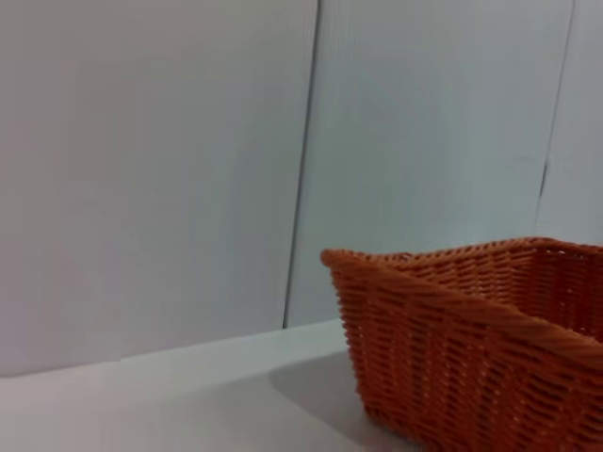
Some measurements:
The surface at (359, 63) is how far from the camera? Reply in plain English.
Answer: 21.2 in.
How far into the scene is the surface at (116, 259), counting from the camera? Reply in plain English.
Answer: Estimated at 18.1 in.
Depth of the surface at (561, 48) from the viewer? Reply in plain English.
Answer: Approximately 27.9 in.
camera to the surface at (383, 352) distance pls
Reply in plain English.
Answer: The camera is 16.0 in from the surface at (383, 352).
